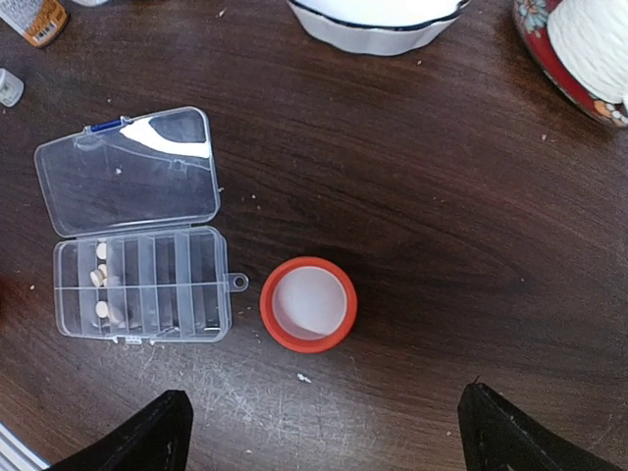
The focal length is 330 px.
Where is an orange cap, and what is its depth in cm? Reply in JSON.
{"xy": [324, 342], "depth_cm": 17.0}
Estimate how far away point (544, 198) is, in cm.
19.3
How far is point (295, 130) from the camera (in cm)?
20.3
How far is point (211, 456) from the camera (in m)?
0.176
